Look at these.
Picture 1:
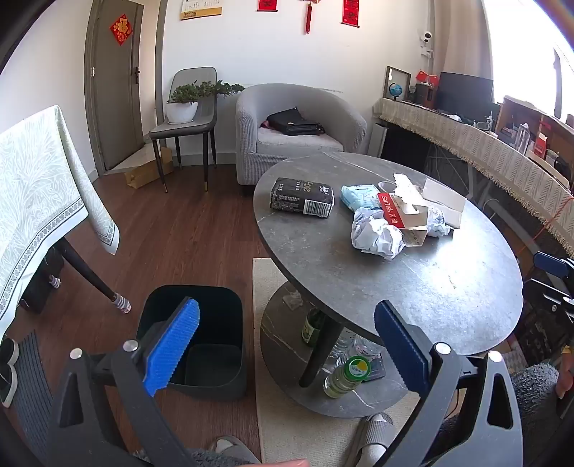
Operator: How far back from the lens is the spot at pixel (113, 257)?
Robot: Around 83.3 centimetres.
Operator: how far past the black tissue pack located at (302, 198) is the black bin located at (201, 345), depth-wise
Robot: Looks like 34.6 centimetres.
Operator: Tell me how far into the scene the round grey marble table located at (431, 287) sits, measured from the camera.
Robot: Estimated at 18.4 centimetres.
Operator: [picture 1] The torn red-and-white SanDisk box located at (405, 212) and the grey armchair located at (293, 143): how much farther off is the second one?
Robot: 83.8 centimetres behind.
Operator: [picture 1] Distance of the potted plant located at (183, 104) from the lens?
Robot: The potted plant located at (183, 104) sits about 106.1 centimetres away.
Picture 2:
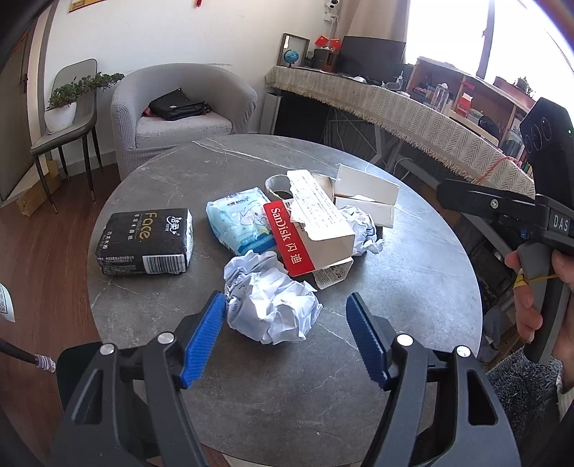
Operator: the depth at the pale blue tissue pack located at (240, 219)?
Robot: 17.3 centimetres from the camera.
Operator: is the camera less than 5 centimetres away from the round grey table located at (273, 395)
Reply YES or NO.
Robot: NO.
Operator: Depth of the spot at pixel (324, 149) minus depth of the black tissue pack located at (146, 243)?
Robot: It's 28.2 centimetres farther away.
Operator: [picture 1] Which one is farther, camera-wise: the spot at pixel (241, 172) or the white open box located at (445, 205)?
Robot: The spot at pixel (241, 172) is farther.
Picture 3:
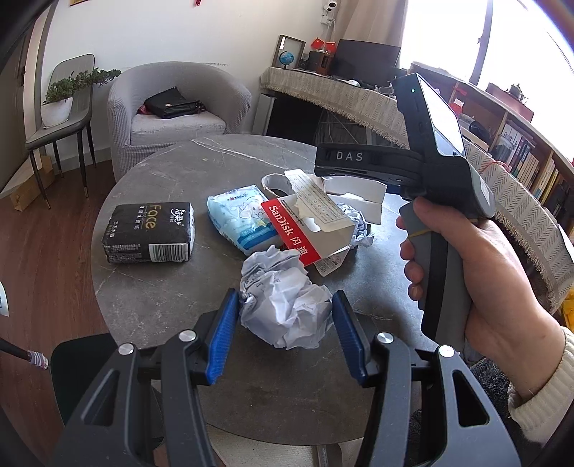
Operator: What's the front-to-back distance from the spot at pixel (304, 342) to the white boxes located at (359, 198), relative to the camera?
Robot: Roughly 13.8 centimetres farther from the camera.
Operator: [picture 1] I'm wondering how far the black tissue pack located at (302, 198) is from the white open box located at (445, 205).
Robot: Straight line: 22.1 centimetres.
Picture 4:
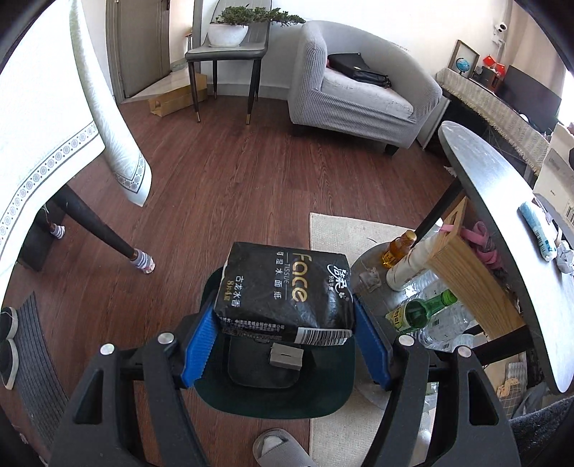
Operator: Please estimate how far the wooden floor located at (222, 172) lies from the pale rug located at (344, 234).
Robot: It comes to 53.2 centimetres.
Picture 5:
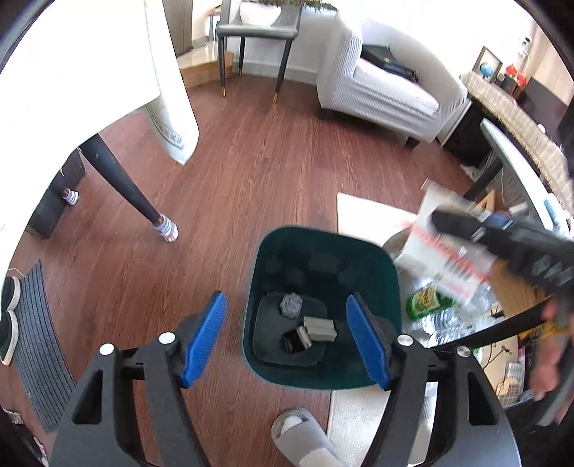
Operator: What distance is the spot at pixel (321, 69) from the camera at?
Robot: The spot at pixel (321, 69) sits about 88.1 centimetres away.
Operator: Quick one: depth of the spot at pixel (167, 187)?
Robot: I'd estimate 66.6 centimetres.
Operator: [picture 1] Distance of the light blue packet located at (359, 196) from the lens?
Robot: The camera is 27.1 centimetres from the light blue packet located at (359, 196).
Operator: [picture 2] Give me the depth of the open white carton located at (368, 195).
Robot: I'd say 22.3 centimetres.
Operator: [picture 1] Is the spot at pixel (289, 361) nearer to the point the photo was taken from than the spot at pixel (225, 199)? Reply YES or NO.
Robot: YES.
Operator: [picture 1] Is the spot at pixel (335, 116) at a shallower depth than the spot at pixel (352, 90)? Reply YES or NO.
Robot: YES.
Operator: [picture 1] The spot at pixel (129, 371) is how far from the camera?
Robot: Depth: 4.9 centimetres.
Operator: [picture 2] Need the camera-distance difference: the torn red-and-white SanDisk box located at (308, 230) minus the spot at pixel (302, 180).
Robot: Roughly -3.8 centimetres.
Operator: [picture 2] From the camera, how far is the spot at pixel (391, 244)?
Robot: The camera is 22.6 centimetres from the spot at pixel (391, 244).
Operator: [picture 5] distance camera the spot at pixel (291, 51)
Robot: Somewhere near 108.5 centimetres.
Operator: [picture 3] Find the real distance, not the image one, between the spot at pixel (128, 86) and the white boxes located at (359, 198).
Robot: It's about 117.1 centimetres.
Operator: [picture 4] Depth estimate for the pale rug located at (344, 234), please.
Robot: Its depth is about 74.8 centimetres.
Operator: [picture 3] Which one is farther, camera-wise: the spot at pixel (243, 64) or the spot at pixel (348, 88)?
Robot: I'd go with the spot at pixel (243, 64).
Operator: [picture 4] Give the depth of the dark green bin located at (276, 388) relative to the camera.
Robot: Looks like 44.6 centimetres.
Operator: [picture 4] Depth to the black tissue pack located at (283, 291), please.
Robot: It's roughly 10.8 centimetres from the lens.
